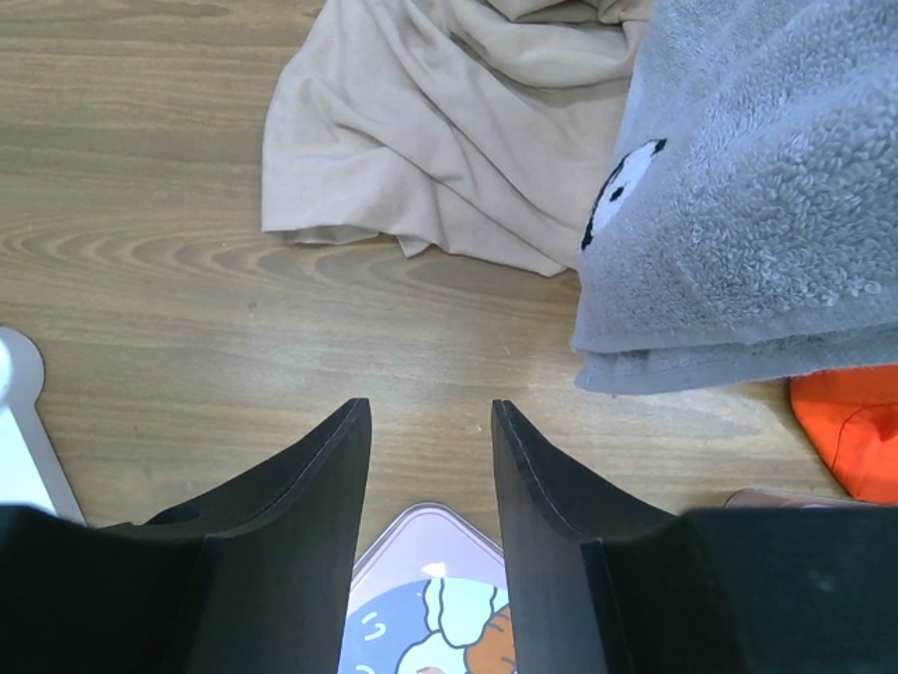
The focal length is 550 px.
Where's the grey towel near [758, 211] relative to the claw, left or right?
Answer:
For the grey towel near [758, 211], it's right.
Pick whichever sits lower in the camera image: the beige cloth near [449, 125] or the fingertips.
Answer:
In the camera image, the fingertips appear lower than the beige cloth near [449, 125].
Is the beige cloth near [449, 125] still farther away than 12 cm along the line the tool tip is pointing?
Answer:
Yes.
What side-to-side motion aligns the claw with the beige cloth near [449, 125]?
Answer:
I'd say 0.5 cm right.
